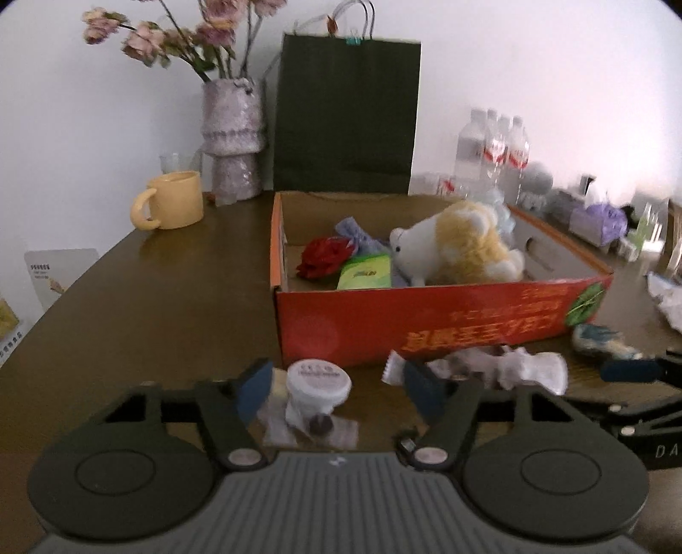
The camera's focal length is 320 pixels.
**Tell me how far into the scene the spot at pixel <253, 355> sits, measured from the camera. I need it in cm.**
24.0 cm

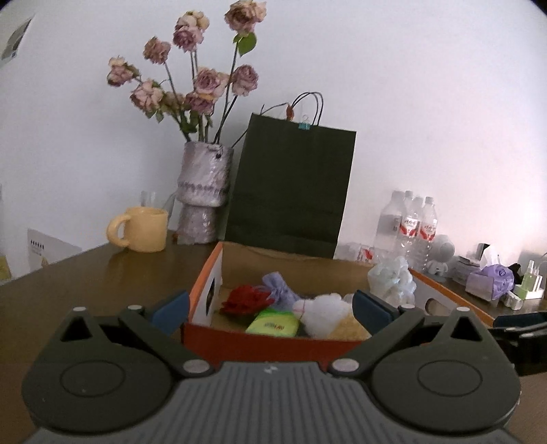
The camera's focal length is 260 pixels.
**Tell me how far into the scene the spot at pixel <153, 117> sits, measured from the camera. I need it in cm.**
67.2 cm

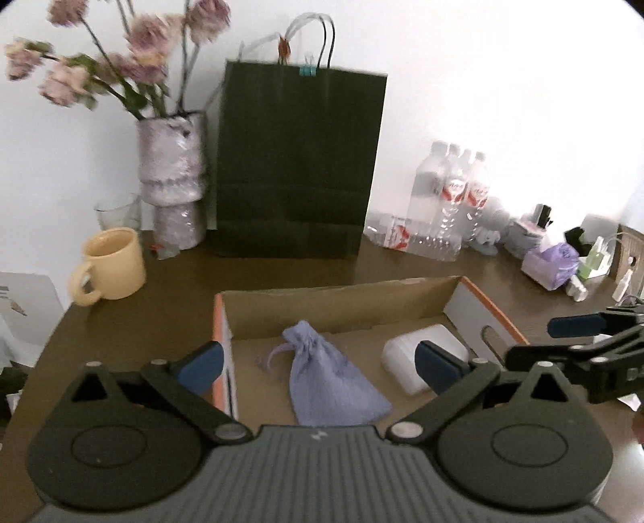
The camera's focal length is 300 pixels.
**Tell me how far into the scene the spot at pixel <152, 451> sits, measured from the camera. I need it in cm.**
4.6 cm

